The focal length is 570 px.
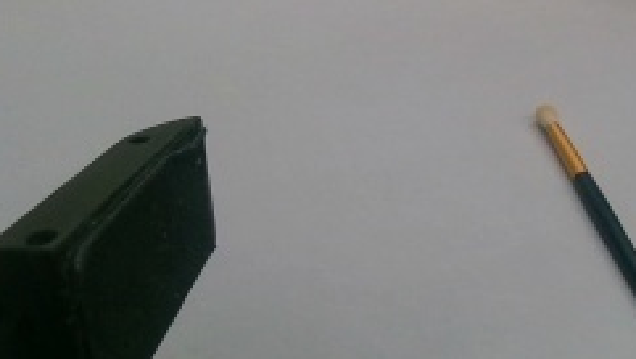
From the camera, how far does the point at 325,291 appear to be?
18.7 centimetres

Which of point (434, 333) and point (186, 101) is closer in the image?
point (434, 333)

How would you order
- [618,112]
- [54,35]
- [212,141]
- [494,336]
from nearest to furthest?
[494,336] → [212,141] → [618,112] → [54,35]

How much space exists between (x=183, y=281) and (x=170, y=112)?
178 mm

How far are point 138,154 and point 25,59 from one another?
23.4 centimetres

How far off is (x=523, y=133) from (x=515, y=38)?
0.321 feet

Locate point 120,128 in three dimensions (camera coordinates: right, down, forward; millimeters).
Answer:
(-80, -22, 248)

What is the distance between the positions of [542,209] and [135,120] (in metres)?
0.171

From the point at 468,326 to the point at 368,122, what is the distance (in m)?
0.109

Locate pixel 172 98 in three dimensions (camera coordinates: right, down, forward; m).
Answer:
(-0.064, -0.036, 0.266)

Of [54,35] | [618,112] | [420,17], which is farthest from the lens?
[420,17]

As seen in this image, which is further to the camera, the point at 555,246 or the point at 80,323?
the point at 555,246

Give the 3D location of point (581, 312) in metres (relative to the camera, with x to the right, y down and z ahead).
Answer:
(0.086, 0.044, 0.178)

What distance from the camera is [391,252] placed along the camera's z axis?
0.653 ft

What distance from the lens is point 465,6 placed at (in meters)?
0.354

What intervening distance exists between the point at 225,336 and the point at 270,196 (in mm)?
59

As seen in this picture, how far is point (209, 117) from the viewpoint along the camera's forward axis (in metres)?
0.256

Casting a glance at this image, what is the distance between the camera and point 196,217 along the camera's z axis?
0.308 feet

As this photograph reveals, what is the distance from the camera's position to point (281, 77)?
0.922 ft

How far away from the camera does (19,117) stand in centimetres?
25.3

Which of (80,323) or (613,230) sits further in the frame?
(613,230)

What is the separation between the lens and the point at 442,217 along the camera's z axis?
211 millimetres

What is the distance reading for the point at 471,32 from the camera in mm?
324
